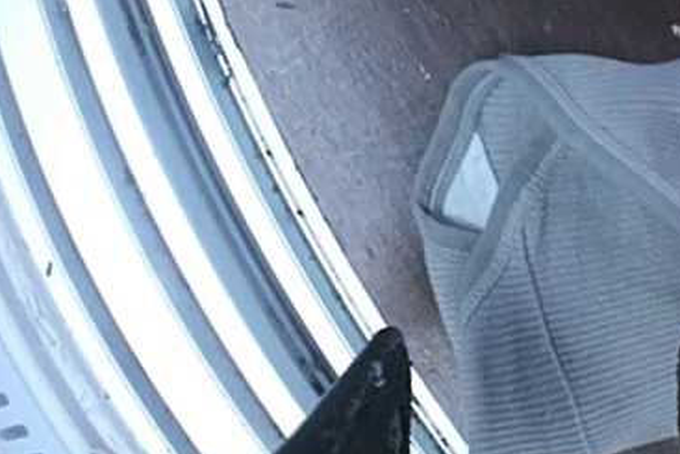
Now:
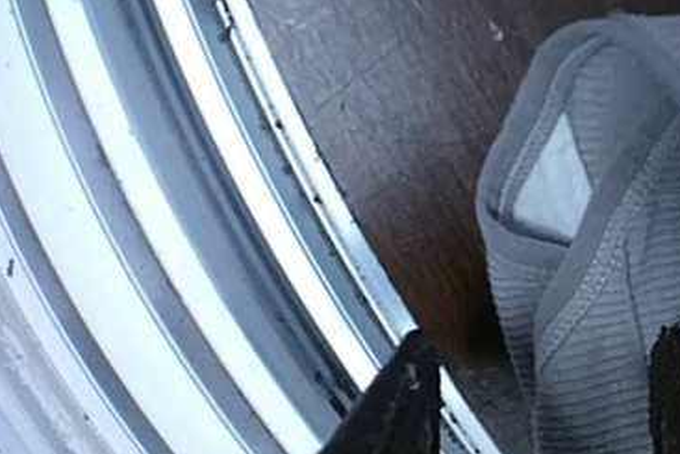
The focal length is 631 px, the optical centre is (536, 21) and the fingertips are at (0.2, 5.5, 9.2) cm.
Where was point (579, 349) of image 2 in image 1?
[491, 312]
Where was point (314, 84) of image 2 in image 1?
[292, 115]
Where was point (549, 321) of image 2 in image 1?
[467, 290]
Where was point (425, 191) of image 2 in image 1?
[376, 195]
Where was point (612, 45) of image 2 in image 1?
[504, 80]
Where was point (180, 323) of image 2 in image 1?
[191, 314]
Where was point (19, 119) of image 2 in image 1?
[61, 149]
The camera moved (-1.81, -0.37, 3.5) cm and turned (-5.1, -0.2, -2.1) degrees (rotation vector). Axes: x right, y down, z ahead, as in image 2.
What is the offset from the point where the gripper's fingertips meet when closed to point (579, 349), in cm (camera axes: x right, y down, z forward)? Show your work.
Match in image 1: (491, 312)
Lens distortion: noticeable, but triangulation still works here
Without the rotation = (491, 312) rotated by (5.1, 0.2, 2.1) degrees = (486, 245)
Shift in y = 245 - 349 = -104 px
Pixels from centre = 245 - 21 = 224 px
Depth = (focal length * move down - pixels from centre * move ahead) / shift = (631 * (-0.37) - 224 * 3.5) / (-104) = (-233.47 - 784) / (-104) = -1017.47 / (-104) = 9.8 cm
Right of the camera: about 0.7 cm
Down from the camera: about 5.6 cm
Offset = (right, down, depth) - fingertips = (0.7, 5.6, 9.8) - (0.2, 5.5, 9.2) = (0.5, 0.1, 0.6) cm
Between the fingers? yes
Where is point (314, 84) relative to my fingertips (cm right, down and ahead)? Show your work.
Match in image 1: (292, 115)
Lens distortion: too large to triangulate
Estimated depth: about 10.7 cm
Right of the camera: about -4.0 cm
Down from the camera: about 1.1 cm
Offset = (right, down, depth) - fingertips = (-4.0, 1.1, 10.7) - (0.2, 5.5, 9.2) = (-4.2, -4.4, 1.5) cm
Between the fingers? no
